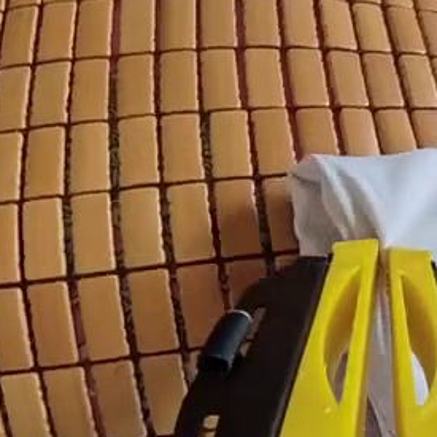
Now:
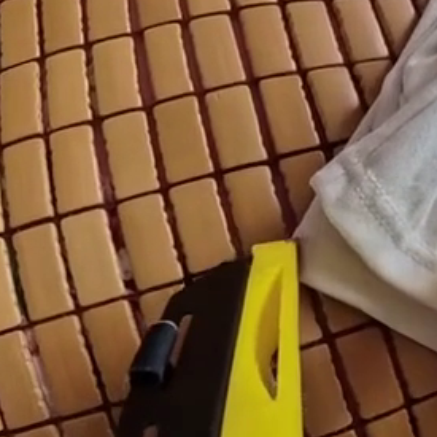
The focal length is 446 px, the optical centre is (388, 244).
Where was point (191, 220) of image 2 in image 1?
out of view
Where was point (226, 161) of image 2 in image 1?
out of view
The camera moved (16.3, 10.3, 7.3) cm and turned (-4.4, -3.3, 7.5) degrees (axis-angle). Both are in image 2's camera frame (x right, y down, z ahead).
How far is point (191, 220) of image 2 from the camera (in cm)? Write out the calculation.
Same point in image 1: out of view, so can't triangulate
Depth ≈ 16.6 cm
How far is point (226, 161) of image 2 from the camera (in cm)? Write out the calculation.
Same point in image 1: out of view, so can't triangulate
Depth ≈ 17.3 cm
